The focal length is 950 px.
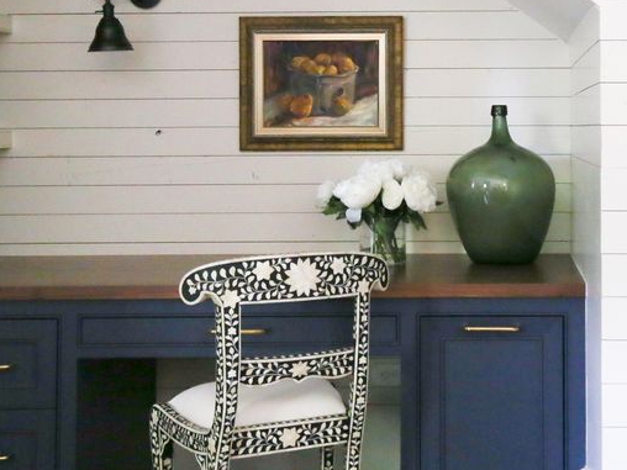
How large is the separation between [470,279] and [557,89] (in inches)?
33.8

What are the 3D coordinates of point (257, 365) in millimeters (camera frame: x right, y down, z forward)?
(-133, 322, 2428)

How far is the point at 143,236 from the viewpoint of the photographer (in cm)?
344

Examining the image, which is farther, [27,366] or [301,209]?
[301,209]

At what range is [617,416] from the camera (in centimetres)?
226

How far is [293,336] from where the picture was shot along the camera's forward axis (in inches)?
109

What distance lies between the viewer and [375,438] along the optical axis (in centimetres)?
339

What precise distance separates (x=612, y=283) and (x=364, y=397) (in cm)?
73

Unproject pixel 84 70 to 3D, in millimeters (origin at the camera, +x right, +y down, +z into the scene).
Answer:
(-788, -576, 3420)

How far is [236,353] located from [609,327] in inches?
35.5

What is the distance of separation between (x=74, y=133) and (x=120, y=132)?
0.16 metres

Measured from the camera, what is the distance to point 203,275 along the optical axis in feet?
7.50

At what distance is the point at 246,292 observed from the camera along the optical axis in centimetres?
232

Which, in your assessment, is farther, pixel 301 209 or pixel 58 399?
pixel 301 209

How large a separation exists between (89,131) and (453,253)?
1.34 meters

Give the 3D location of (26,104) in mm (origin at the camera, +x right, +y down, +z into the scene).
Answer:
(-988, -461, 3450)

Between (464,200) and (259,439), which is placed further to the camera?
(464,200)

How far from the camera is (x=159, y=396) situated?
351cm

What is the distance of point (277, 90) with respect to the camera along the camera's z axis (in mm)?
3330

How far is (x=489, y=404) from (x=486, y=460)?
0.16 meters

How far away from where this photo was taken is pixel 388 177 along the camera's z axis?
2.97 meters
